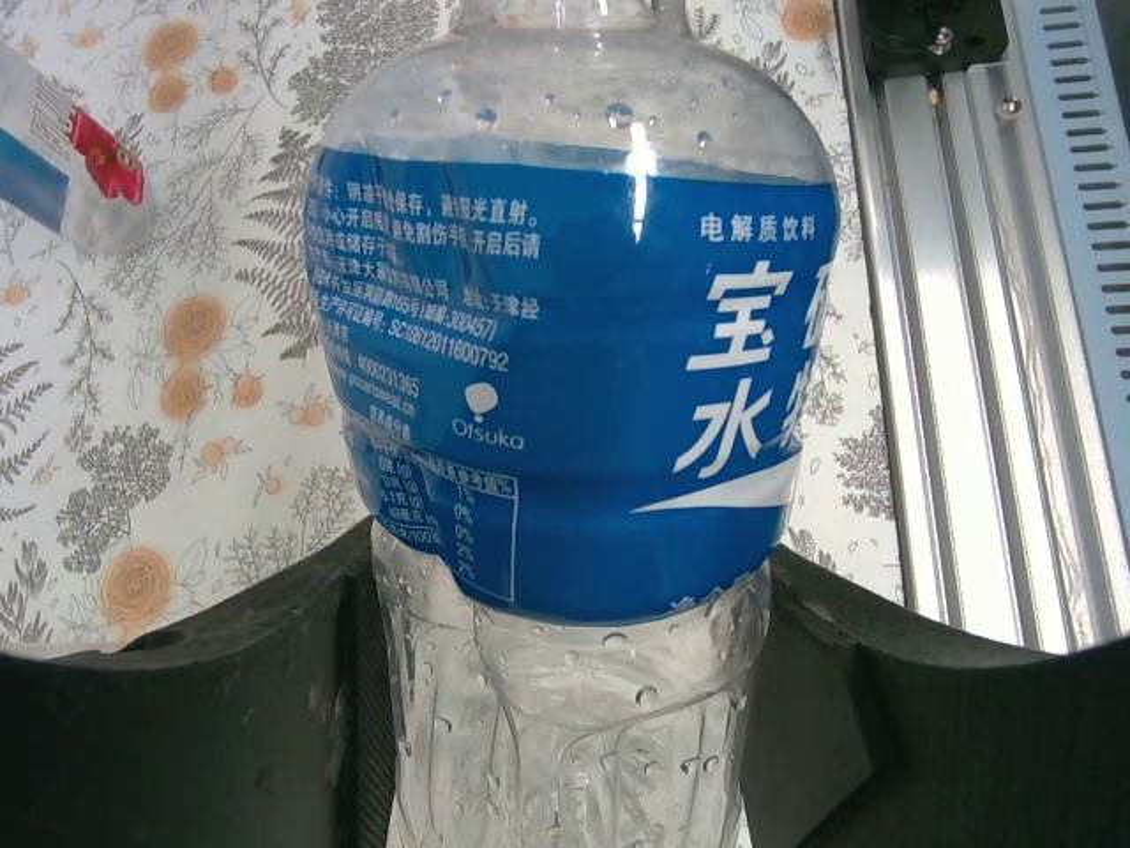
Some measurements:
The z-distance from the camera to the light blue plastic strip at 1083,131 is 14 inches.
